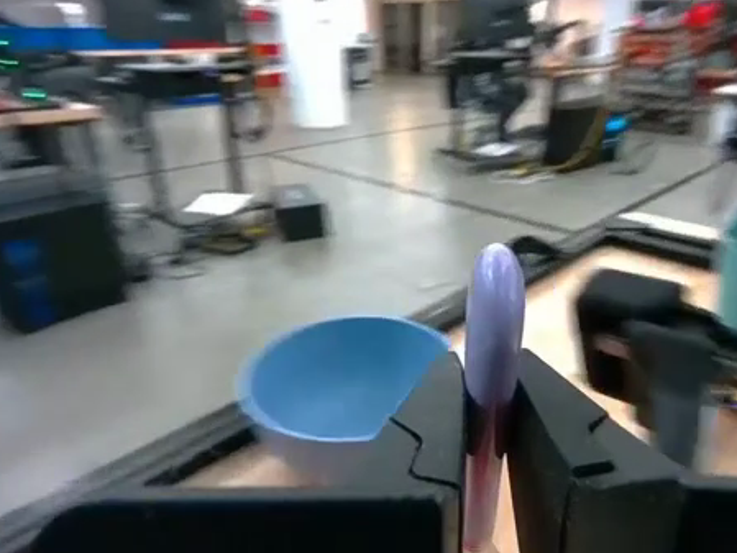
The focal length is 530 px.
- the spot at (38,53) / the spot at (164,69) distance (metres): 0.58
- camera-to-spot at (38,53) distance (metres): 2.57
- farther from viewpoint the spot at (503,36) vs the spot at (163,337): spot at (503,36)
- depth to the spot at (389,296) (metres): 2.70
- Euclidean the spot at (163,337)–the spot at (383,283) (metres): 1.08
- front-most of the spot at (33,411), the spot at (383,283): spot at (33,411)
- depth to the spot at (164,69) (metres): 2.98
- distance between the spot at (389,296) and the spot at (503,36) (metres): 2.76
